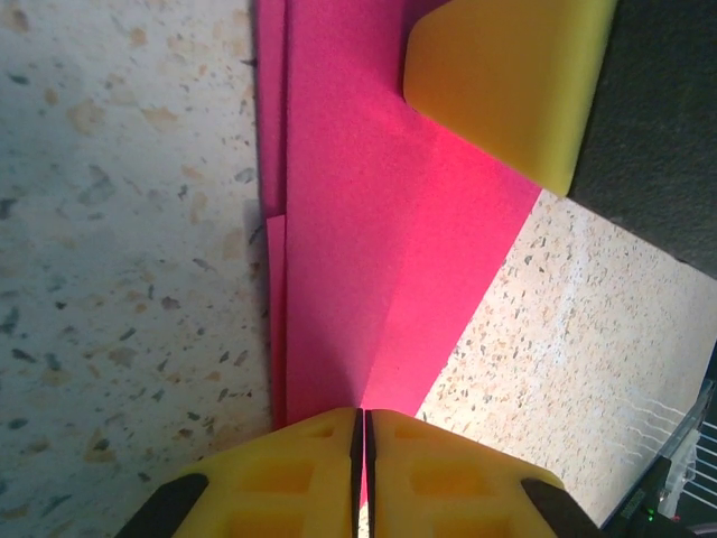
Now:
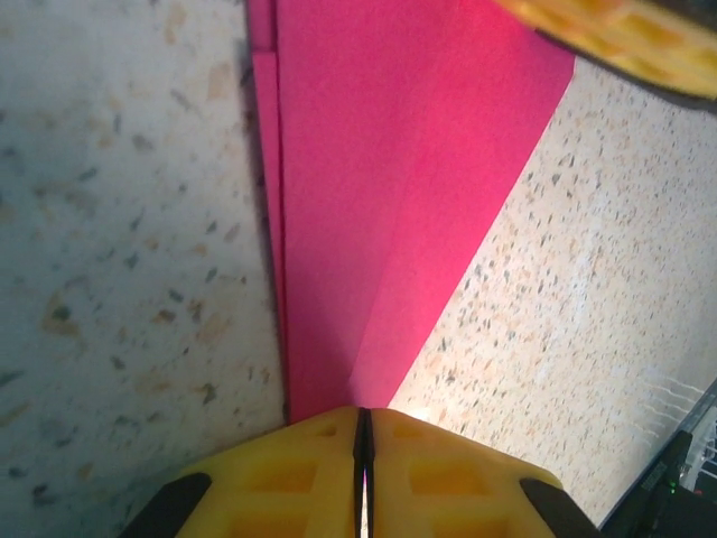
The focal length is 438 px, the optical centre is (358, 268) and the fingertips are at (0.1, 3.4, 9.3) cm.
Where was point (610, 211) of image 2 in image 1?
[581, 276]
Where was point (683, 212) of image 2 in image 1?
[654, 263]
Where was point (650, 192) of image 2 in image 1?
[620, 252]
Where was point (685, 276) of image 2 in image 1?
[658, 318]
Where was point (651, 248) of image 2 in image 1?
[623, 300]
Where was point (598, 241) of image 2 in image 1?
[571, 304]
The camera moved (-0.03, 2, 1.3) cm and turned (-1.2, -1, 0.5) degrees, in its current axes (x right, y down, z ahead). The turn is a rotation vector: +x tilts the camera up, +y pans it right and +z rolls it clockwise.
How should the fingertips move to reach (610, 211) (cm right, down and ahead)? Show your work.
Match in image 1: (581, 276)
Lens distortion: small
Without the rotation = (581, 276) rotated by (1.2, 1, -0.5) degrees = (591, 265)
Shift in y = 265 - 211 = 54 px
Pixels from centre = 265 - 268 = -3 px
Depth = (focal length · move down - pixels from centre · move ahead) / shift = (438 · 2 - (-3) · 1.3) / 54 = (876 - (-3.9)) / 54 = 879.9 / 54 = 16.3 cm
Right of the camera = (x - centre x) · depth / focal length = (610 - 358) · 16.3 / 438 = 9.4 cm
Down from the camera = (y - centre y) · depth / focal length = (211 - 268) · 16.3 / 438 = -2.1 cm
Offset = (right, down, depth) - fingertips = (9.4, -2.1, 16.3) - (0.1, 3.4, 9.3) = (9.3, -5.5, 7.0) cm
If I closed now, would that point be between the fingertips? no
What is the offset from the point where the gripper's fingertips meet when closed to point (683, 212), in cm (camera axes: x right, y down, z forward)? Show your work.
Match in image 1: (654, 263)
Lens distortion: small
Without the rotation = (654, 263) rotated by (1.2, 1, -0.5) degrees = (665, 251)
Shift in y = 251 - 212 = 39 px
Pixels from centre = 251 - 268 = -17 px
Depth = (focal length · move down - pixels from centre · move ahead) / shift = (438 · 2 - (-17) · 1.3) / 39 = (876 - (-22.1)) / 39 = 898.1 / 39 = 23.0 cm
Right of the camera ≈ 17.4 cm
Down from the camera ≈ -3.0 cm
Offset = (right, down, depth) - fingertips = (17.4, -3.0, 23.0) - (0.1, 3.4, 9.3) = (17.3, -6.4, 13.7) cm
If I closed now, would that point be between the fingertips? no
